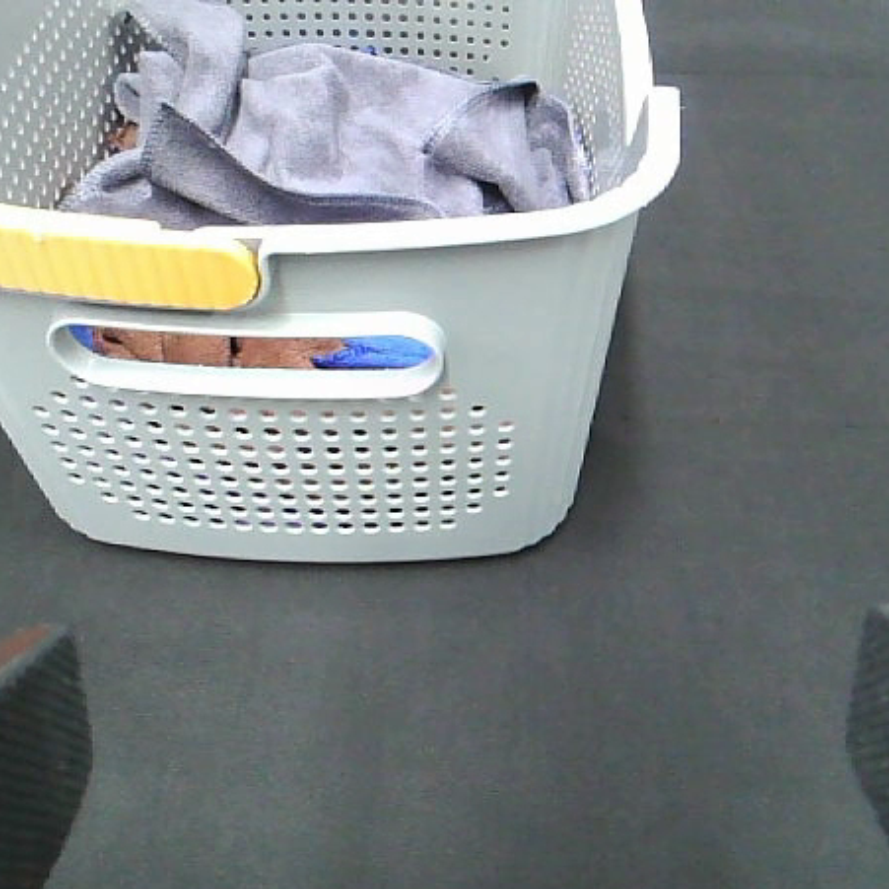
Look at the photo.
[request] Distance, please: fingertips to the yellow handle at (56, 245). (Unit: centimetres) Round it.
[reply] 20 centimetres
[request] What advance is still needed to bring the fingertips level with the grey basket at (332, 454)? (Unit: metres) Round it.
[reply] 0.22 metres
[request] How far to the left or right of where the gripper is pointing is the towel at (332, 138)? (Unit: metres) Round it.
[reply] 0.06 metres left
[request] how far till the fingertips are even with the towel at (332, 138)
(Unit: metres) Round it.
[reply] 0.41 metres
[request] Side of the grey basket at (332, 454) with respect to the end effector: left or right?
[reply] left
